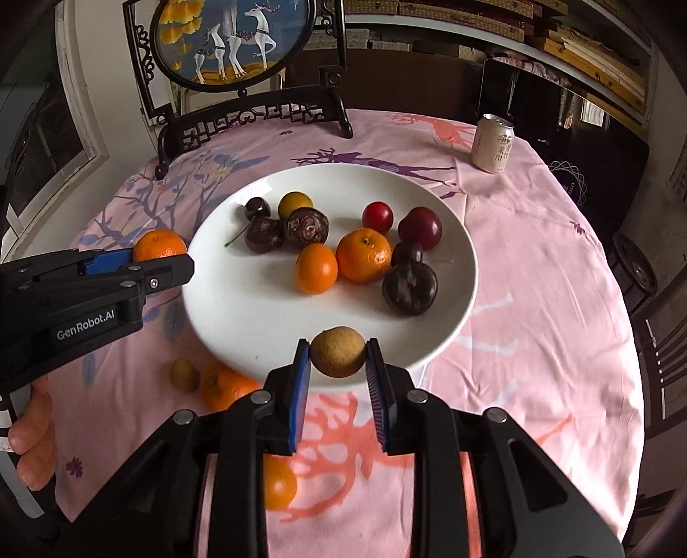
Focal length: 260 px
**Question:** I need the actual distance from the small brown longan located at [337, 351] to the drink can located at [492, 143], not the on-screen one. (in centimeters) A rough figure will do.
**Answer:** Looks like 40 cm.

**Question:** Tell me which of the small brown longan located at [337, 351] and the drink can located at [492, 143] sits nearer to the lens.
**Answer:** Pretty sure it's the small brown longan.

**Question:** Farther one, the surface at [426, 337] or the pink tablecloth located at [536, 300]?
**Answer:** It's the pink tablecloth located at [536, 300].

